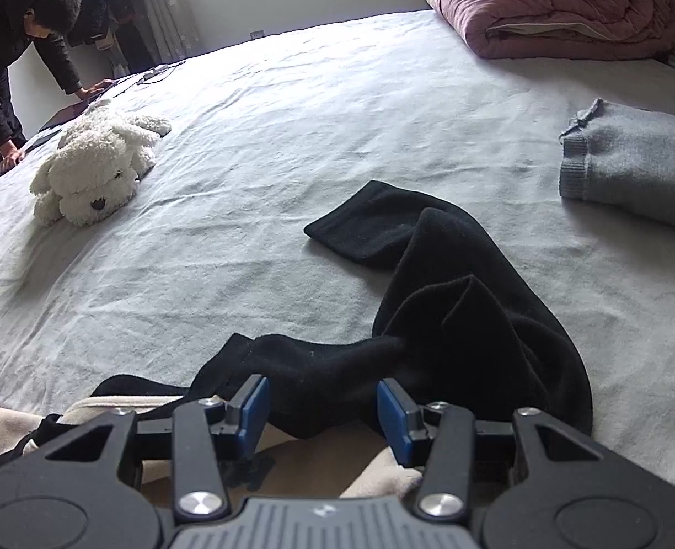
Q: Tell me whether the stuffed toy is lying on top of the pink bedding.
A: No, it isn't.
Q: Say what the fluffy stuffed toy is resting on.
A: The bed's pale sheet
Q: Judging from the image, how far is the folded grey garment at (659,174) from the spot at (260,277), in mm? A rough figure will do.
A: Just about 341 mm.
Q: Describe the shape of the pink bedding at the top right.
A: It is a thick, folded bundle with rounded edges.
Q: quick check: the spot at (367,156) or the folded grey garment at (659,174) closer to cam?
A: The folded grey garment at (659,174) sits closer.
